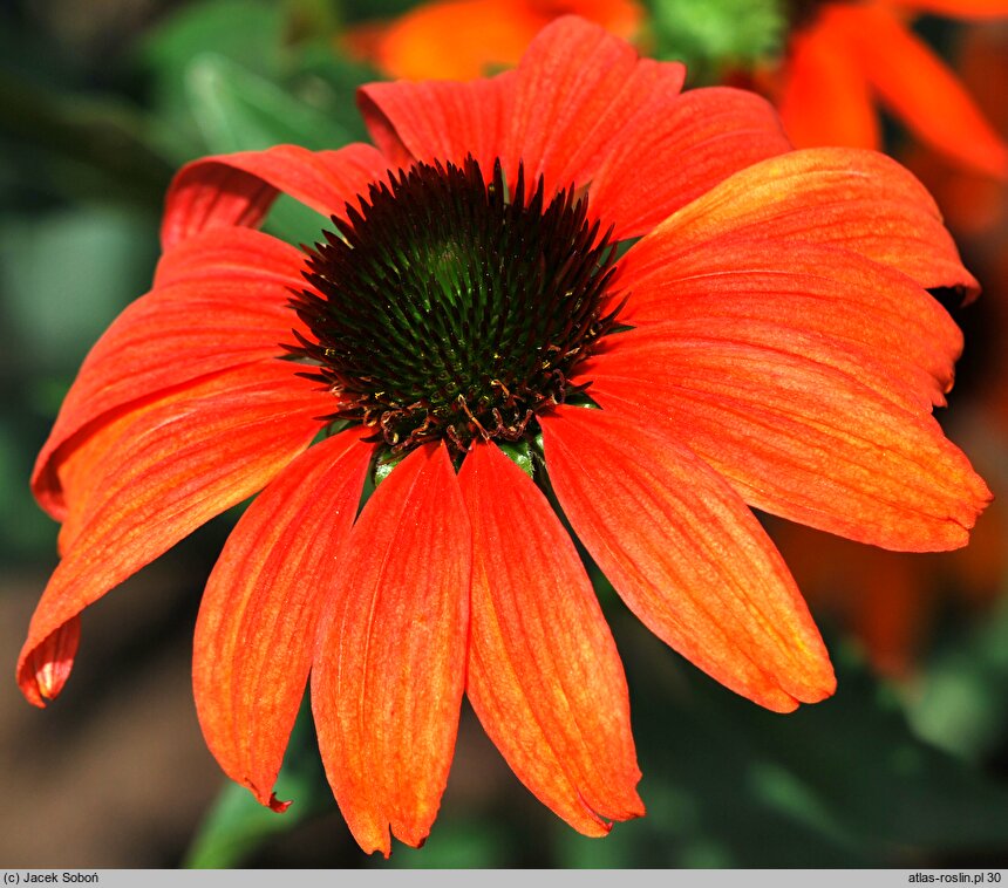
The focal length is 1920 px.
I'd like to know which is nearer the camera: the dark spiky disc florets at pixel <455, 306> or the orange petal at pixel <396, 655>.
the orange petal
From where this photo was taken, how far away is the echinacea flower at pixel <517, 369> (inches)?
6.7 in
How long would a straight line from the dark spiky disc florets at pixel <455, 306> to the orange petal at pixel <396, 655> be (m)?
0.038 m
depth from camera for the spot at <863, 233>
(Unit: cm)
17.0 cm
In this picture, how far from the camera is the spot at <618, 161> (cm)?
18.2 cm
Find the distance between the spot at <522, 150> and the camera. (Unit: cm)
18.7 cm
